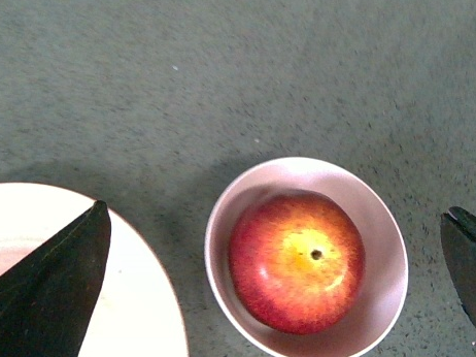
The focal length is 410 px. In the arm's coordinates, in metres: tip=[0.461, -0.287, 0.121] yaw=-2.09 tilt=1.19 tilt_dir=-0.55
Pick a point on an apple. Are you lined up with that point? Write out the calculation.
Apple: pixel (296, 261)
Where the gripper would land, going straight down: (212, 354)
Offset right in the picture ≈ 0.036 m
Offset up in the picture ≈ 0.032 m
Picture right, in the arm's axes = (cos(yaw), sin(yaw)) = (cos(-2.09), sin(-2.09)) = (-0.496, -0.868)
Picture up, in the arm's axes = (-sin(yaw), cos(yaw)) = (0.868, -0.496)
Move = offset right × picture right + offset up × picture up = 0.036 × (-0.496, -0.868) + 0.032 × (0.868, -0.496) = (0.010, -0.047) m
New position = tip + move = (0.461, -0.287) + (0.010, -0.047) = (0.471, -0.334) m
Distance to move = √(0.010² + (-0.047)²) = 0.048 m
Lined up (within 0.02 m)? 0.048 ≥ 0.02, so no
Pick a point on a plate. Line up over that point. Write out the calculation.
Plate: pixel (132, 323)
Where the gripper would land, going straight down: (212, 354)
Offset right in the picture ≈ -0.048 m
Offset up in the picture ≈ 0.014 m
Picture right, in the arm's axes = (cos(yaw), sin(yaw)) = (cos(-2.09), sin(-2.09)) = (-0.496, -0.868)
Picture up, in the arm's axes = (-sin(yaw), cos(yaw)) = (0.868, -0.496)
Move = offset right × picture right + offset up × picture up = -0.048 × (-0.496, -0.868) + 0.014 × (0.868, -0.496) = (0.036, 0.035) m
New position = tip + move = (0.461, -0.287) + (0.036, 0.035) = (0.497, -0.252) m
Distance to move = √(0.036² + 0.035²) = 0.050 m
Lined up to begin with (within 0.02 m)? 0.050 ≥ 0.02, so no
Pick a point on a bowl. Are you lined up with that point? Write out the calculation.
Bowl: pixel (381, 305)
Where the gripper would land, going straight down: (212, 354)
Offset right in the picture ≈ 0.090 m
Offset up in the picture ≈ 0.019 m
Picture right, in the arm's axes = (cos(yaw), sin(yaw)) = (cos(-2.09), sin(-2.09)) = (-0.496, -0.868)
Picture up, in the arm's axes = (-sin(yaw), cos(yaw)) = (0.868, -0.496)
Move = offset right × picture right + offset up × picture up = 0.090 × (-0.496, -0.868) + 0.019 × (0.868, -0.496) = (-0.028, -0.088) m
New position = tip + move = (0.461, -0.287) + (-0.028, -0.088) = (0.433, -0.375) m
Distance to move = √((-0.028)² + (-0.088)²) = 0.092 m
Lined up (within 0.02 m)? 0.092 ≥ 0.02, so no
